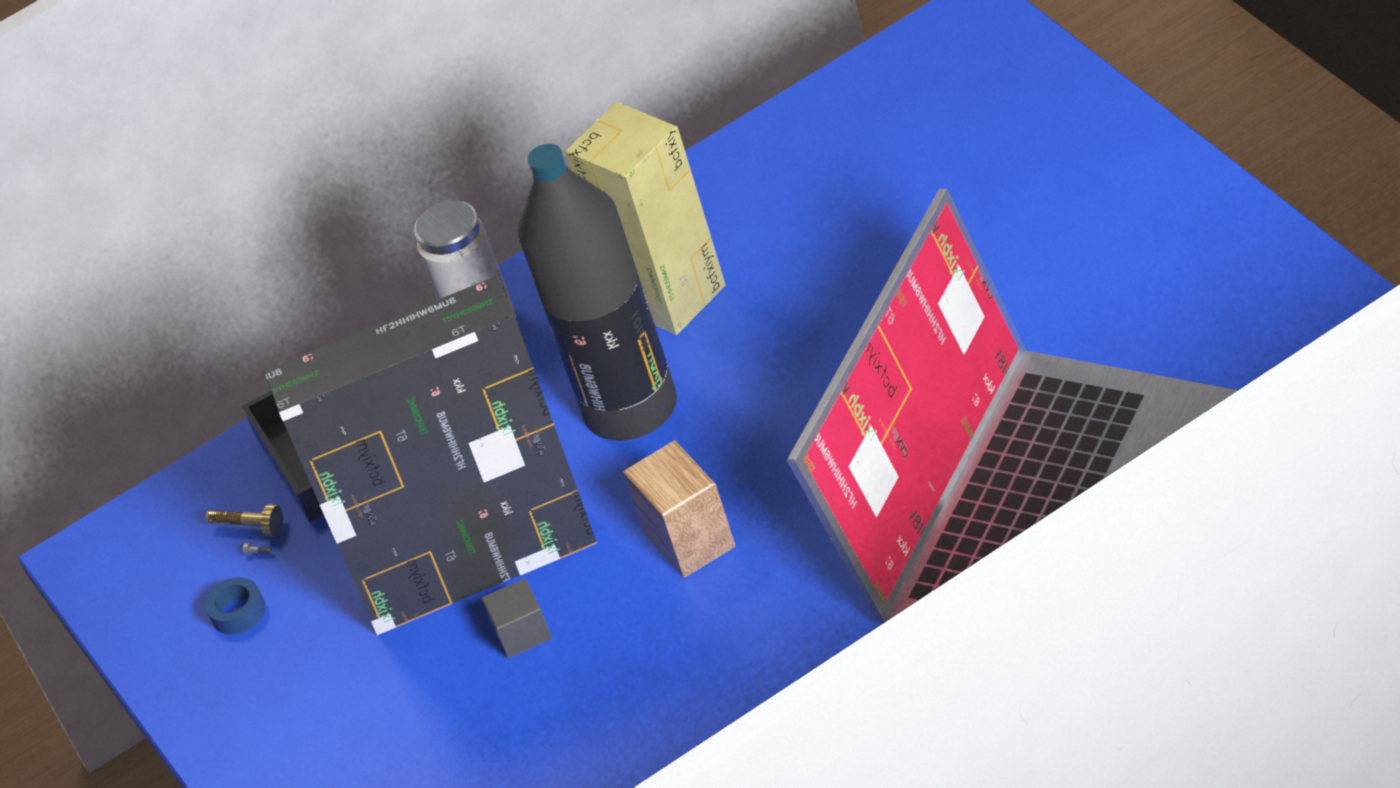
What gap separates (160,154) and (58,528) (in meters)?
0.441

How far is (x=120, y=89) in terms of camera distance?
3.607 meters

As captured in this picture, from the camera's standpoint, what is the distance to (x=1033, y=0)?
4.611 metres

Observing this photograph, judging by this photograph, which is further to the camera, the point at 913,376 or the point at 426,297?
the point at 426,297

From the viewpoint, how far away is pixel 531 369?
3105 millimetres

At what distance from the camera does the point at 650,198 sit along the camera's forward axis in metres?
3.314

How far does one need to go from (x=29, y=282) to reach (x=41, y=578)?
0.406m

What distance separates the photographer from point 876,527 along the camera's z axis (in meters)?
3.103

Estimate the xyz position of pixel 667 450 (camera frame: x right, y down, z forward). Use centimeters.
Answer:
(-2.8, 4.8, 320.3)

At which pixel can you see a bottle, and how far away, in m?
(594, 301), 3.217 m

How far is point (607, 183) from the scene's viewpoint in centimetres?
330.5

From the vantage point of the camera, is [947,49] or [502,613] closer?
[502,613]

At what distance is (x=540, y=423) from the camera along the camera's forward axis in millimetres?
3148

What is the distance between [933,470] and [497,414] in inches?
14.70

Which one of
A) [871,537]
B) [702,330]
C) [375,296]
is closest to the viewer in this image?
[871,537]

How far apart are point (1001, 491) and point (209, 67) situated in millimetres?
959

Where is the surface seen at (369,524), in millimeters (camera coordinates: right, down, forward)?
(-279, 110, 3157)

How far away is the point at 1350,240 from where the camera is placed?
421.4 centimetres
